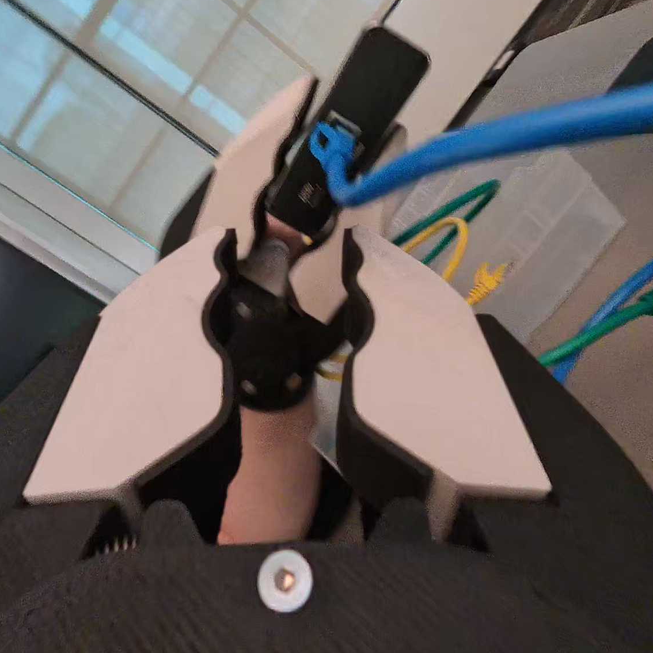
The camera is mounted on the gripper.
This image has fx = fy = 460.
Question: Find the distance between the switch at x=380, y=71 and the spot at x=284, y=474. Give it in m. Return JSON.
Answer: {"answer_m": 0.293}

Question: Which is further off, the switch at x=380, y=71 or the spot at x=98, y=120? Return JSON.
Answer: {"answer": "spot at x=98, y=120"}

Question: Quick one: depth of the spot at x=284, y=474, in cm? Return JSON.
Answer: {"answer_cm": 36.7}

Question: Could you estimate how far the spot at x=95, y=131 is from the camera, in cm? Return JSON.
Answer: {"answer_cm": 256.5}

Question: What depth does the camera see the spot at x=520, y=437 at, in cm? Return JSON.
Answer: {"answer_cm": 7.6}

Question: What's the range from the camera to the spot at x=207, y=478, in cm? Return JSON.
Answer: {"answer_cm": 7.6}

